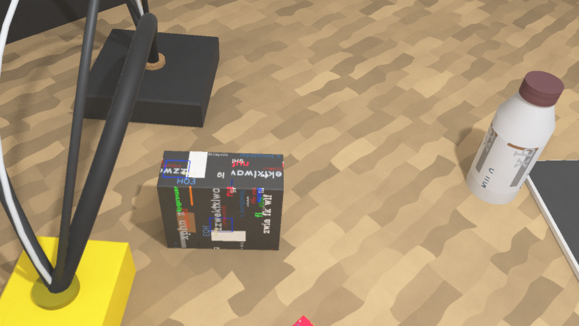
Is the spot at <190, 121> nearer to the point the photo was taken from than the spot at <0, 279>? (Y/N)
N

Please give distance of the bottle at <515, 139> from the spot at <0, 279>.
They're about 16.5 inches apart.

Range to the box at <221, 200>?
Close to 14.9 inches.

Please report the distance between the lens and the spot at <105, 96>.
Somewhere near 19.7 inches.

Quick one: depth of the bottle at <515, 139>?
I'd estimate 16.7 inches.

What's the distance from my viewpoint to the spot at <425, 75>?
That's 24.1 inches.

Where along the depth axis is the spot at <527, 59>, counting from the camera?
25.7 inches from the camera.

